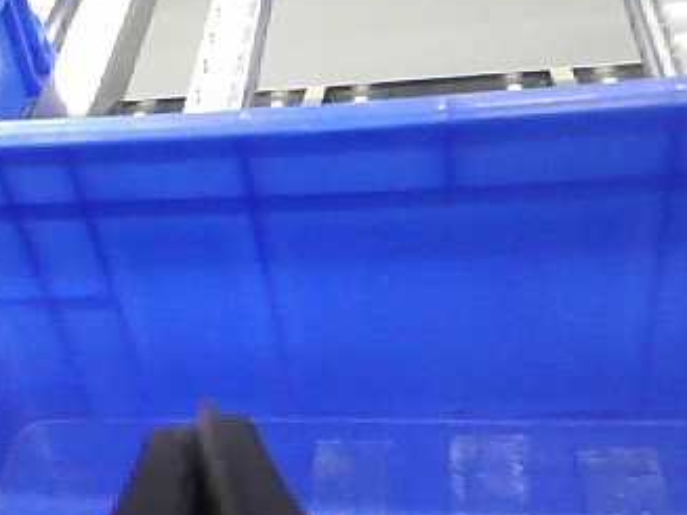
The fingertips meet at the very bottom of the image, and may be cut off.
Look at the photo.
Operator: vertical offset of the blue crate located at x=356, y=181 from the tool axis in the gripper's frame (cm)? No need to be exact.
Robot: down by 4
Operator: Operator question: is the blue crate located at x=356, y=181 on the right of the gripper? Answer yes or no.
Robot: Yes.
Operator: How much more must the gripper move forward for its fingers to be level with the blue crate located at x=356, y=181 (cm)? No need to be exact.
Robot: 24
